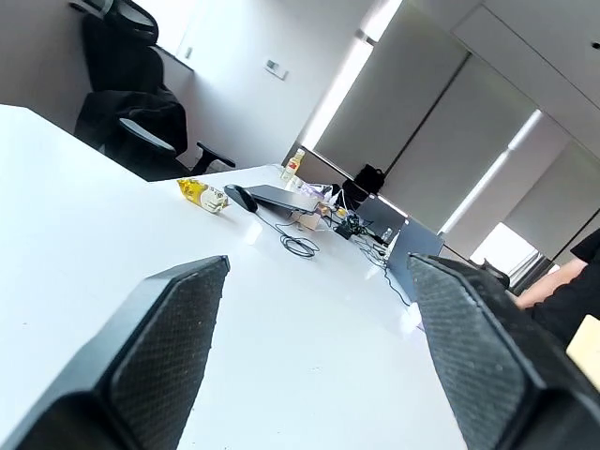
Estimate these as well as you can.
Find the depth of the surface at (194, 329). Report lengths in centimeters.
7.6 cm.
How far away does the surface at (103, 210) sit from the point where this was shot, in centimeters?
37.4 cm.
What distance is the surface at (252, 315) from the camera at, in centimeters?
37.8 cm.
What's the camera's distance to the surface at (292, 355), in centimeters?
35.9 cm.
How far apart are the surface at (252, 315) and the surface at (474, 306) in real space, point to point, in centimeters?
34.5 cm.
